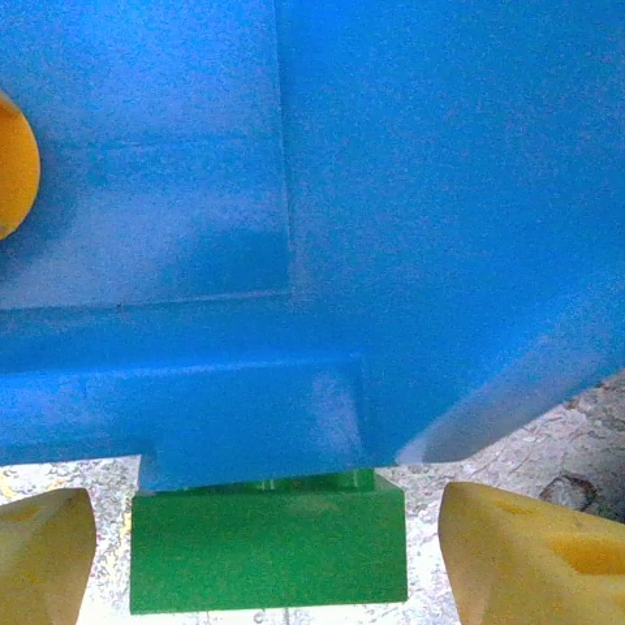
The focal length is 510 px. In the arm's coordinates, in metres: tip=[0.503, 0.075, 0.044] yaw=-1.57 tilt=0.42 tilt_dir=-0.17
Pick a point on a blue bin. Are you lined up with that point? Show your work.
Blue bin: pixel (197, 302)
Where the gripper would land: (269, 505)
Error right in the image ≈ -0.014 m
Error up in the image ≈ 0.037 m
Image right, in the arm's axes = (cos(yaw), sin(yaw)) = (cos(-1.57), sin(-1.57)) = (0.001, -1.000)
Image up, in the arm's axes = (-sin(yaw), cos(yaw)) = (1.000, 0.001)
Move = error right · image right + error up · image up = -0.014 · (0.001, -1.000) + 0.037 · (1.000, 0.001) = (0.037, 0.014) m
New position = tip + move = (0.503, 0.075) + (0.037, 0.014) = (0.540, 0.089) m
Distance to move = √(0.037² + 0.014²) = 0.040 m
Lined up (within 0.02 m)? 0.040 ≥ 0.02, so no
